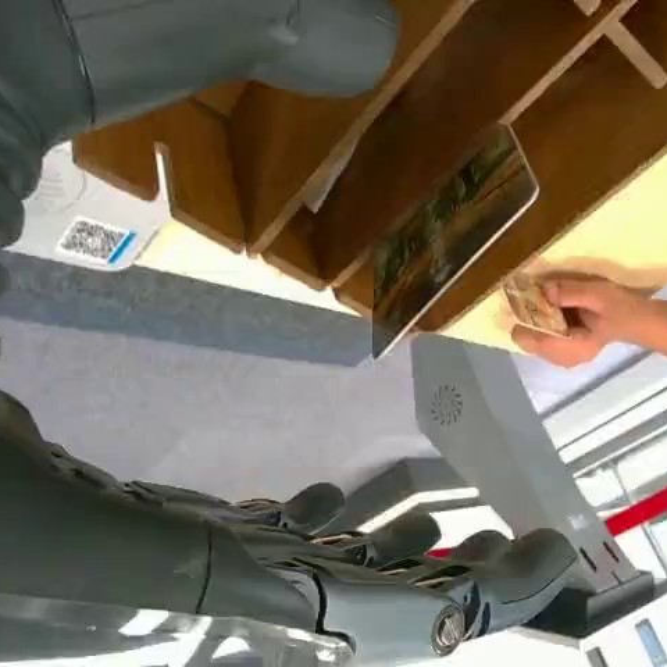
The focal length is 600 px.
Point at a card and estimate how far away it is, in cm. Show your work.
Position in the image: (453, 229)
Endpoints: (372, 307), (523, 151)
Span in the image = √((523 - 372)² + (307 - 151)²) = 217 px
Actual span ≈ 5.4 cm
Depth = focal length × actual span / span in the image = 600 × 5.4 / 217 = 14.9 cm
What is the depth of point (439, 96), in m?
0.16
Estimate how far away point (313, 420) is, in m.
2.50
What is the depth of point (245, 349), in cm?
188.3
